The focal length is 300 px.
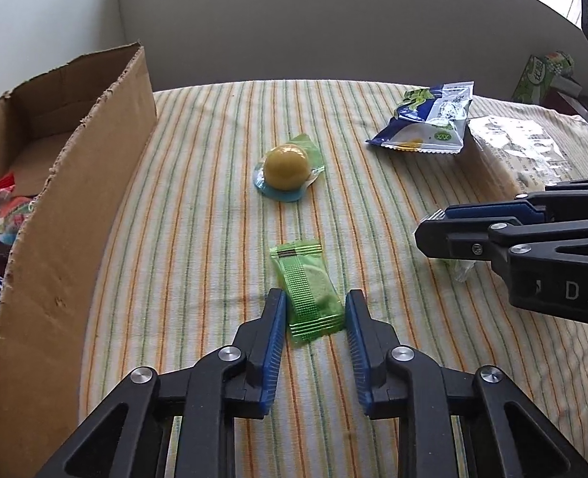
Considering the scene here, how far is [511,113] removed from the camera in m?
0.245

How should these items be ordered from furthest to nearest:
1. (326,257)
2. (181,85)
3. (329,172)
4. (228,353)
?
1. (181,85)
2. (329,172)
3. (326,257)
4. (228,353)

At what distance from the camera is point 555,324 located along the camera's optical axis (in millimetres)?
113

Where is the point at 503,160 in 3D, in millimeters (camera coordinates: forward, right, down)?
(143, 128, -47)

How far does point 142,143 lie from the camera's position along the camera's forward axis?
0.570 feet

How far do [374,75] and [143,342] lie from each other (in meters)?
0.738

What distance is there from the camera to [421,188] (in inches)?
6.62

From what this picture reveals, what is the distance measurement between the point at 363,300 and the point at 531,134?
183mm

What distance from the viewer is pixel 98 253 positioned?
0.126 m

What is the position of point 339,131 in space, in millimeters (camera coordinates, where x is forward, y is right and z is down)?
(196, 31, -75)

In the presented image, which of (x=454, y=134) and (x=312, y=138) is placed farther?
(x=312, y=138)

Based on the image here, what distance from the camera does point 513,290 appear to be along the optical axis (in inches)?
2.64

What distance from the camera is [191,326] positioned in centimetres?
11.8

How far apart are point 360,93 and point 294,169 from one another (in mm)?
127

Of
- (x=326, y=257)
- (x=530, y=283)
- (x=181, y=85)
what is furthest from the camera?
(x=181, y=85)

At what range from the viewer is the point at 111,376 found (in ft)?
0.328

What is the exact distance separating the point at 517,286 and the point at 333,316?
7.5 cm

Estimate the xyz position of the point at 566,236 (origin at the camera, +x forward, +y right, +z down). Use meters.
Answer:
(0.062, 0.084, 0.001)

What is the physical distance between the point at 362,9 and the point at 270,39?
0.703 feet

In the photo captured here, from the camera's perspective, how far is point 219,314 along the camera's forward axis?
0.122 m

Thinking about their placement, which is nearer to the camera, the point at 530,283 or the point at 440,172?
the point at 530,283

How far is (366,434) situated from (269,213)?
114mm

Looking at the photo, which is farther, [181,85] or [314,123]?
[181,85]
